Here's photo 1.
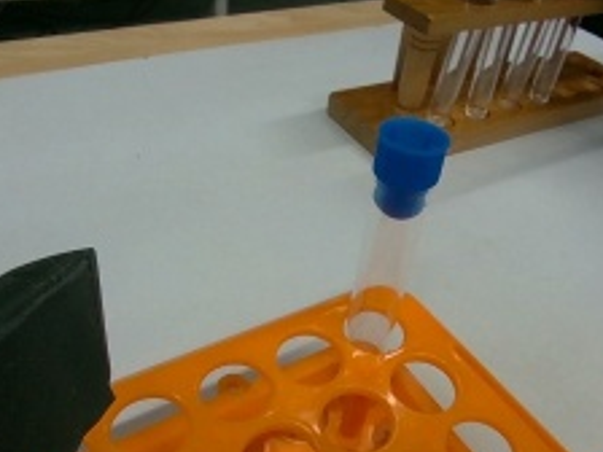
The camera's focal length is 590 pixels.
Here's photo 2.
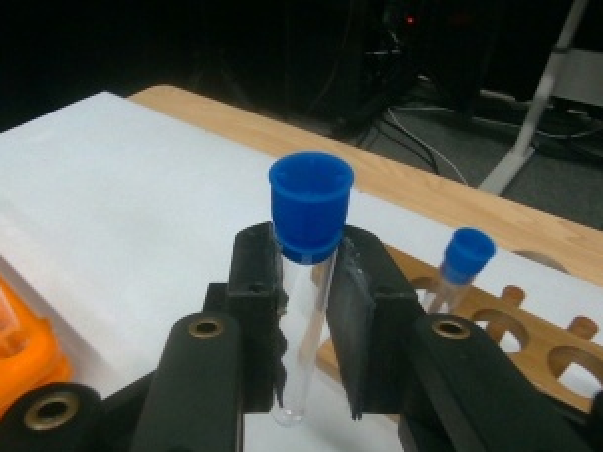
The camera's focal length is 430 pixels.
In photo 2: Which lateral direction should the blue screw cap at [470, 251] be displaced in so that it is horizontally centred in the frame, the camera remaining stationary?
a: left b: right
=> a
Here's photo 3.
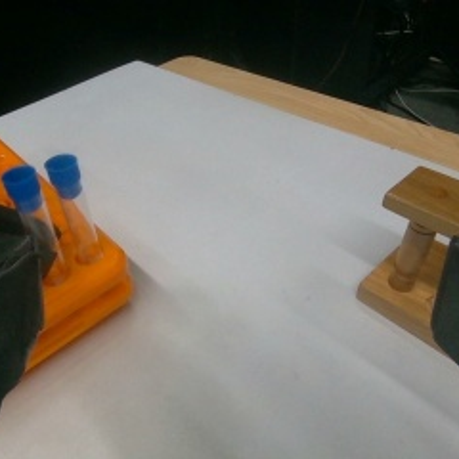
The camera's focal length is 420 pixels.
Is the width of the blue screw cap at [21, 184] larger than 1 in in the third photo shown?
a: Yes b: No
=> b
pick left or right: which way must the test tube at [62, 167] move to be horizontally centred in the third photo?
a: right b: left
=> a
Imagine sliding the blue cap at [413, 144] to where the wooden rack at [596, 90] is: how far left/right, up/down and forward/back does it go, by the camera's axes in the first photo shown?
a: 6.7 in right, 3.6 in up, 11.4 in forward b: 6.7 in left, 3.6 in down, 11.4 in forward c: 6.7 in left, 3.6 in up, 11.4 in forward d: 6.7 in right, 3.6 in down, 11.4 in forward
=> a
